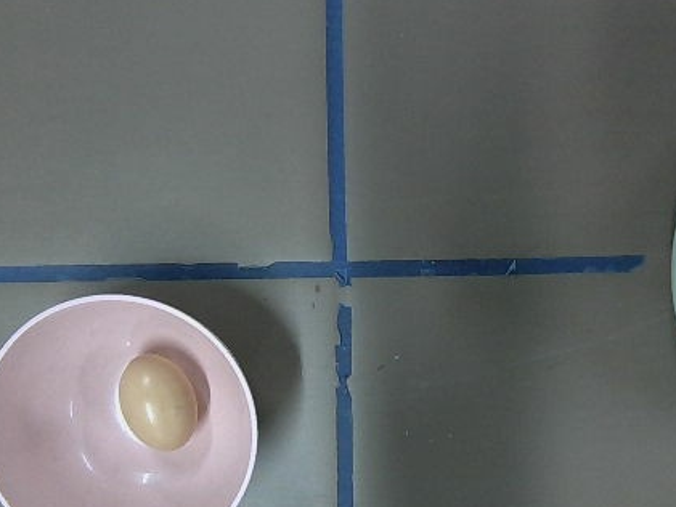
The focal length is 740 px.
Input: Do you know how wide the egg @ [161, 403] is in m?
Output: 0.045
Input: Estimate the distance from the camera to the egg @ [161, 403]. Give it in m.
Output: 0.425
